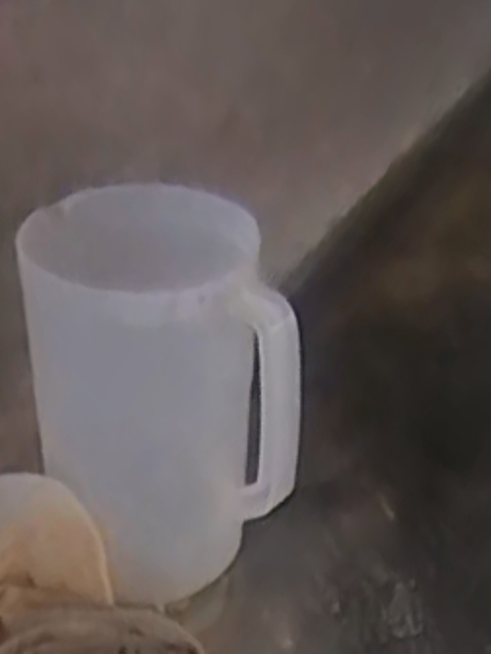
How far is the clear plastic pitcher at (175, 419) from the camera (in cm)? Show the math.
Edges: (134, 183), (186, 597)
True span ~ 28.3 cm
Span in the image = sqrt((186 - 134)**2 + (597 - 183)**2) = 417 px
Focal length ~ 1090 px
Distance from the camera = focal length * true span / span in the image = 1090 * 28.3 / 417 = 74.0 cm
